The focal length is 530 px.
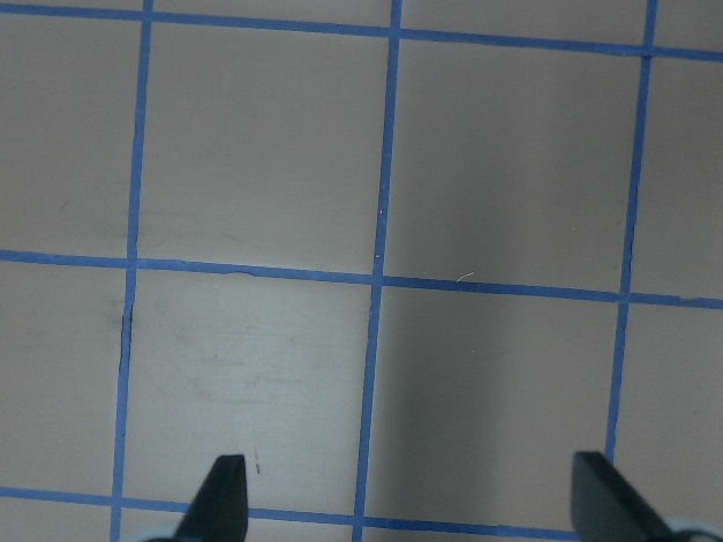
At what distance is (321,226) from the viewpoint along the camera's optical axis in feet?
1.713

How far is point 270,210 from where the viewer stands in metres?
0.522

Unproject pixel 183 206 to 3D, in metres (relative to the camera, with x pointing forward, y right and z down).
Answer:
(0.523, -0.173, -0.062)

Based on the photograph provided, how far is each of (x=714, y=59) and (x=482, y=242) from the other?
0.285 meters

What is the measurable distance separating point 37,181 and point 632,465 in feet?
2.120

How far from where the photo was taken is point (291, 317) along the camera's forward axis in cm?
52.4

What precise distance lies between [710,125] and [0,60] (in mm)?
694

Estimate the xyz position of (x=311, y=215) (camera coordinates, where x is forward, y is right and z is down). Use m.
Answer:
(0.522, -0.048, -0.055)

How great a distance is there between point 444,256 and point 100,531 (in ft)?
1.431

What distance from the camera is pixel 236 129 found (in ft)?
1.709

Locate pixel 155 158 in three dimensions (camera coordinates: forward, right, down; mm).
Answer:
(523, -201, -110)

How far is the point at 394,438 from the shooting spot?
1.721 ft

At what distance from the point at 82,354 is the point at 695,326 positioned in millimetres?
602

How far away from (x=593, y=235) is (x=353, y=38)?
0.301 metres

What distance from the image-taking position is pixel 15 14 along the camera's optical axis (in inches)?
20.53

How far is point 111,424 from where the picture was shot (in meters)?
0.528

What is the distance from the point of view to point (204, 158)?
1.713ft

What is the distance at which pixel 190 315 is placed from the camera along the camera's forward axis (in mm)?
525
